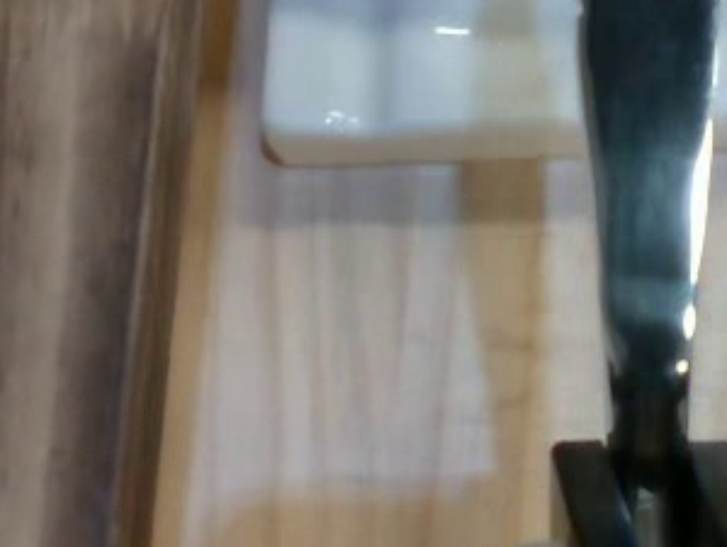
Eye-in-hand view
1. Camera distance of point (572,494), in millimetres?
It's about 165mm away.
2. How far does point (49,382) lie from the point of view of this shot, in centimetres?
21cm or so.
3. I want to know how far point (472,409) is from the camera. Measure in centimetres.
Somewhere near 31cm.
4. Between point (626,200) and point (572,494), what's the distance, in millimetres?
I get 35mm.
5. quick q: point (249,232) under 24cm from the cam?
no
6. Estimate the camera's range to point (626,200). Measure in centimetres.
Close to 17cm.
